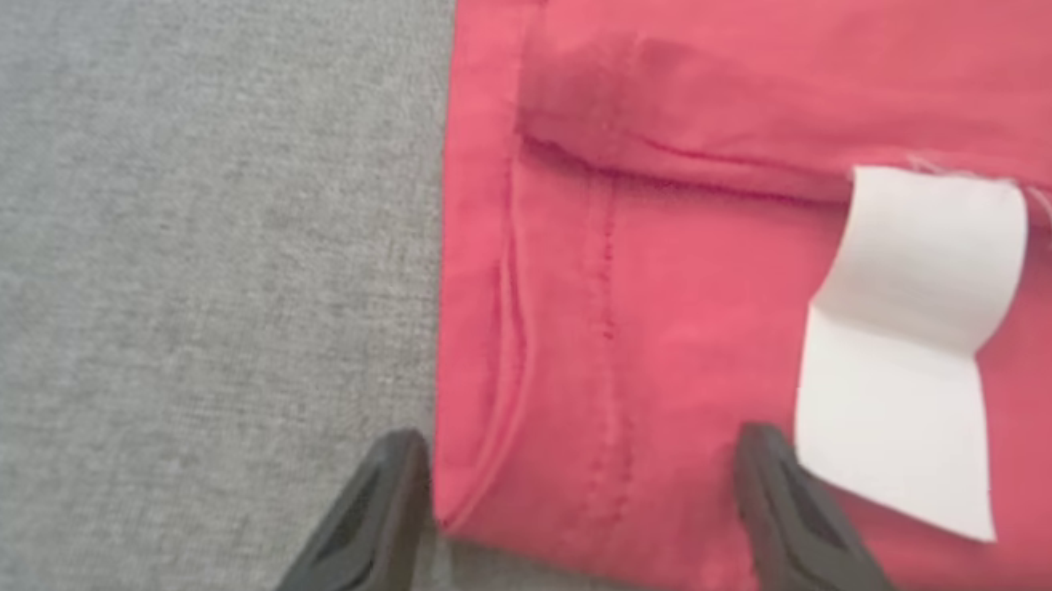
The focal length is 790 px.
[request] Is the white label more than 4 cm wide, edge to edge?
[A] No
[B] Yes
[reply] [A]
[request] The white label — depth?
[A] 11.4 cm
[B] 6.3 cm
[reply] [A]
